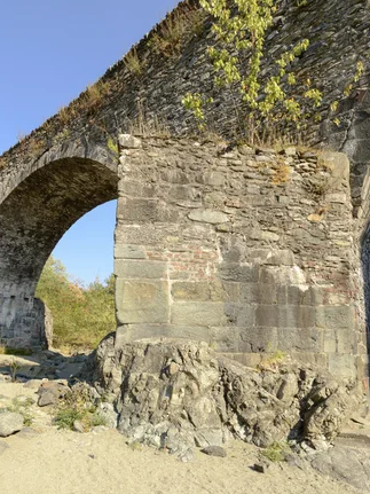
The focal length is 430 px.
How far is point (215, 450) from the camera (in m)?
3.528
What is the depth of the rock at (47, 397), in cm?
437.9
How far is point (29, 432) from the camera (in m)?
3.705
